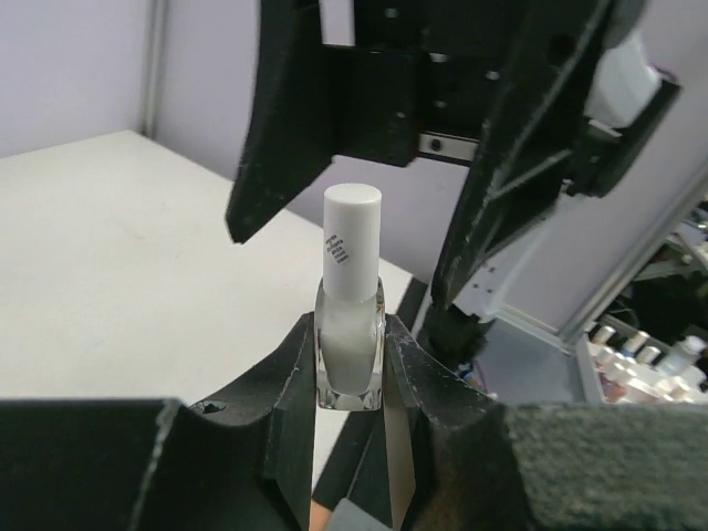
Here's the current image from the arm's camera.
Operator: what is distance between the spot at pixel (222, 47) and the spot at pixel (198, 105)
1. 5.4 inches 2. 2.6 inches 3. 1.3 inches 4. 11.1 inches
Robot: 1
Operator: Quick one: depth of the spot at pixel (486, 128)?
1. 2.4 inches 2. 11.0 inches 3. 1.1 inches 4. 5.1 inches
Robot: 4
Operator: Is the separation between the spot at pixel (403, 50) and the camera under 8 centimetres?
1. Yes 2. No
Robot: 2
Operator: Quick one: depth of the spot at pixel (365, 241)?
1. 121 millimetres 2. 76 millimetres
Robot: 1
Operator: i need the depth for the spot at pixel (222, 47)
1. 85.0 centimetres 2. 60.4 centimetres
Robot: 1
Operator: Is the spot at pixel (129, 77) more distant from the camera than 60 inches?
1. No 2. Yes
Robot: 1
